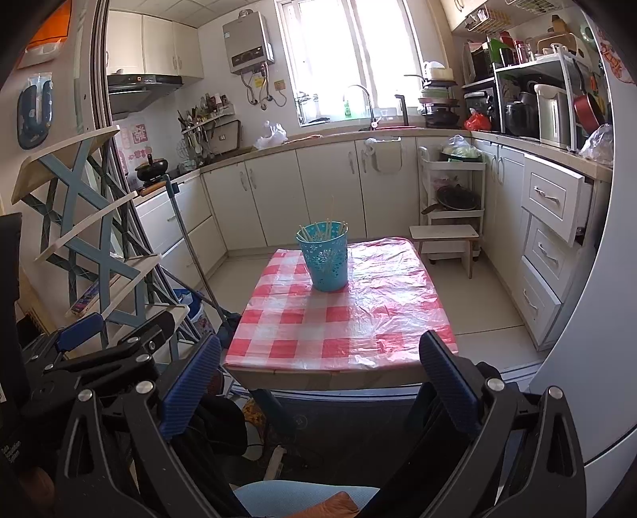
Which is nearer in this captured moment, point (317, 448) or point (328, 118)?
point (317, 448)

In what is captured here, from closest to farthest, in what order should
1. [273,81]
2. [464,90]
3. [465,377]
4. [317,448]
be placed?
[465,377] → [317,448] → [464,90] → [273,81]

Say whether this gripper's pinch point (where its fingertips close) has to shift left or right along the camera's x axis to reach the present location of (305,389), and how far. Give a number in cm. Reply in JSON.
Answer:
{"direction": "left", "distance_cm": 3.2}

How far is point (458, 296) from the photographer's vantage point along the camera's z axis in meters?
1.108

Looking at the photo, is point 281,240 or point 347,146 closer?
point 347,146

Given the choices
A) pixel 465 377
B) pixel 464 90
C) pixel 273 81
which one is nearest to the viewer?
pixel 465 377

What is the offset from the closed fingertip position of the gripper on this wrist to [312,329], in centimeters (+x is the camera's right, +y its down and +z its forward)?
(-1.8, 10.9, 42.5)

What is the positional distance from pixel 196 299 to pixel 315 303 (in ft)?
2.124

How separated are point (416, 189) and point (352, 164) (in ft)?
1.404

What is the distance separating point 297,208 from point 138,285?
131.0 centimetres

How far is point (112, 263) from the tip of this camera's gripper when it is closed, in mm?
467

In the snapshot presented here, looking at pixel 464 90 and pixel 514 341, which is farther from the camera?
pixel 464 90

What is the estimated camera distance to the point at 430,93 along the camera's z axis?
1.238 m

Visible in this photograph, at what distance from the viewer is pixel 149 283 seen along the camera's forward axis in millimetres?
562

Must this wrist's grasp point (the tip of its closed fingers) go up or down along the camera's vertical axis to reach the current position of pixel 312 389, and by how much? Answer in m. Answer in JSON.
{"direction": "down", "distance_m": 0.229}

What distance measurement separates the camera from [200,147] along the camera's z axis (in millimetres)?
1808

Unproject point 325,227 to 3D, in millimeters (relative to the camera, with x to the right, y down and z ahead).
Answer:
(15, -111, 686)

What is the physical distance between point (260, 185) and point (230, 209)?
316mm

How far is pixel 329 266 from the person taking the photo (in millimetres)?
624

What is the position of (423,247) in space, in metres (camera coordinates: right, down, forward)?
(0.549, -0.103, 1.228)

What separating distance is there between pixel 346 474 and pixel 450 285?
1048 millimetres

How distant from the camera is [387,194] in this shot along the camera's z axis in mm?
1466

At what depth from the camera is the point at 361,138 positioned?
130.4 cm

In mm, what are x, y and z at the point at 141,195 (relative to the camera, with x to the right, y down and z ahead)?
(-551, -221, 584)

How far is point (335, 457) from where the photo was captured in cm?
59.9

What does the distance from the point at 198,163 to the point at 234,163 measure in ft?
2.038

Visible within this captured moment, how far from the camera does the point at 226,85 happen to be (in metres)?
1.604
